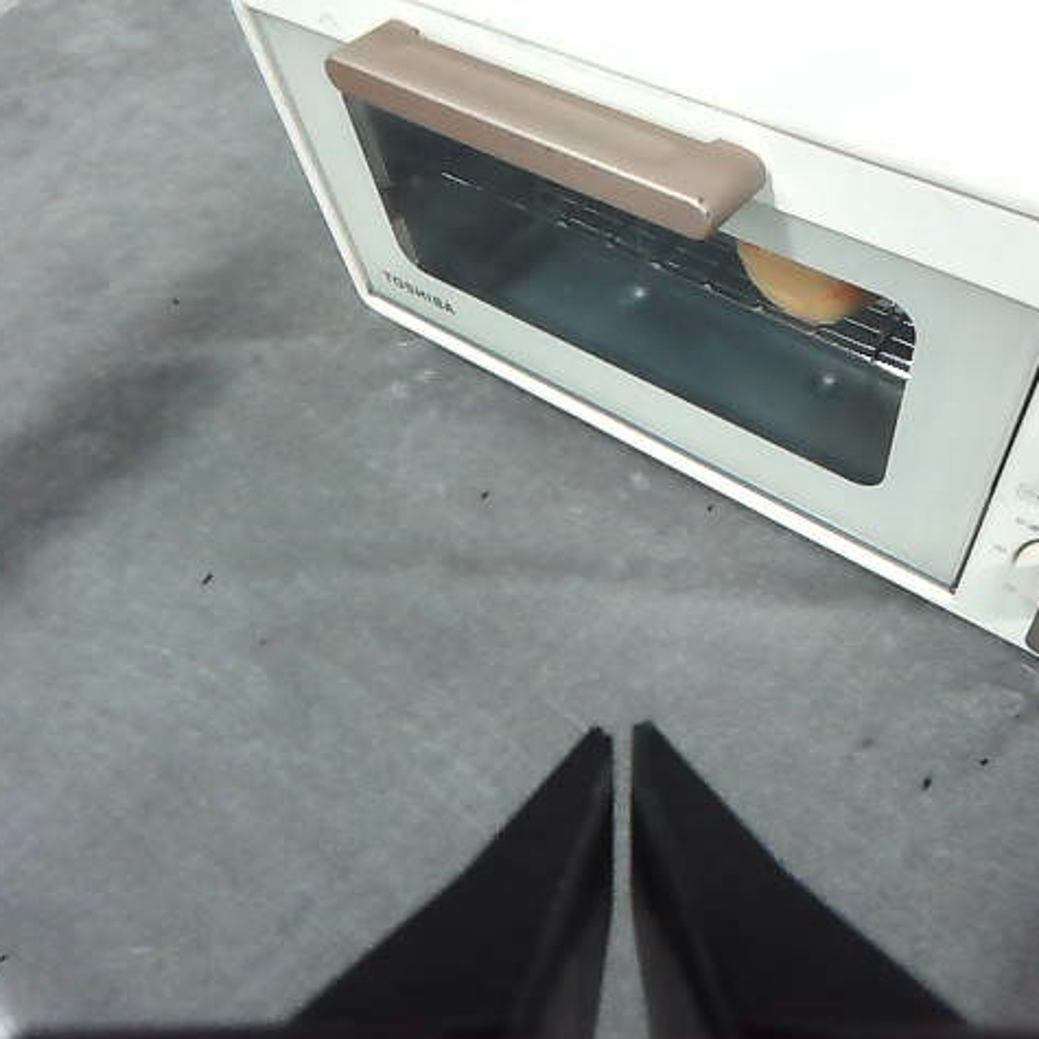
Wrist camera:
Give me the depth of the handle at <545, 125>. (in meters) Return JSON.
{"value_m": 0.27}
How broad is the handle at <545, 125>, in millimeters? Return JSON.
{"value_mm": 25}
